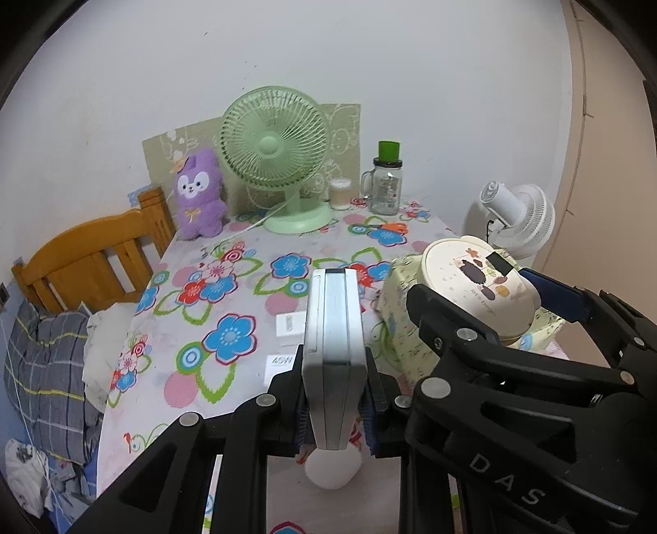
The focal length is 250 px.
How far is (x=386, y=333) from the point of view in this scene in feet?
1.108

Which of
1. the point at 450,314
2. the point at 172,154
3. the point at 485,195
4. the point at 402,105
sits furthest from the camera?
the point at 485,195

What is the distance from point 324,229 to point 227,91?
44.2 cm

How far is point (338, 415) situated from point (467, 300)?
7.8cm

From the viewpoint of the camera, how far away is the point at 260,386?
280 millimetres

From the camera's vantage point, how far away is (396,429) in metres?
0.065

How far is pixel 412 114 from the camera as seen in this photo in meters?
0.576

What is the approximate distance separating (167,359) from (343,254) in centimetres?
36.3

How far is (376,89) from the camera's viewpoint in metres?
0.517

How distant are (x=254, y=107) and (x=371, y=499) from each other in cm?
57.4

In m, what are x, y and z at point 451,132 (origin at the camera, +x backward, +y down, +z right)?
(-0.623, -0.487, 0.381)

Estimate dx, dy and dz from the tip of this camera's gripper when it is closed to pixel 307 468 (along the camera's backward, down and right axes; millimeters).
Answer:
(-66, 138, -23)

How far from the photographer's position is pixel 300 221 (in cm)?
56.1

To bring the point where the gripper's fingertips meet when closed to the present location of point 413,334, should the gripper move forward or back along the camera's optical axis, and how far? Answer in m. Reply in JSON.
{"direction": "forward", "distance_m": 0.105}

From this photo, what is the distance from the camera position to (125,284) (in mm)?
678

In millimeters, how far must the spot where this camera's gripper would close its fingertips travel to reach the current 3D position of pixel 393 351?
208

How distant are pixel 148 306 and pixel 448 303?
49.5cm

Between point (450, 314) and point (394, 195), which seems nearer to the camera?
point (450, 314)

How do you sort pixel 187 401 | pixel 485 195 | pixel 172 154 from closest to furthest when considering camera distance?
pixel 187 401 < pixel 172 154 < pixel 485 195

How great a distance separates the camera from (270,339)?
13.23 inches

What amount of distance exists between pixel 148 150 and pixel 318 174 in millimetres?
493

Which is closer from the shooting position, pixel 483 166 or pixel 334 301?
pixel 334 301

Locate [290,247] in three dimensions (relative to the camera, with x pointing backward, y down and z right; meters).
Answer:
(-0.514, -0.082, -0.083)

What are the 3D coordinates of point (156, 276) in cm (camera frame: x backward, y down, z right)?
(-46.1, -2.4, -38.4)

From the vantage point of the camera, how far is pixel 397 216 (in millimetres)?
617

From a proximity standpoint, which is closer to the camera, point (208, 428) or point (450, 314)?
point (208, 428)

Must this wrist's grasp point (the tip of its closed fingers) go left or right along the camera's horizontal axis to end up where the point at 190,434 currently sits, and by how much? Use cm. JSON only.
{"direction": "left", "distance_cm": 4.0}
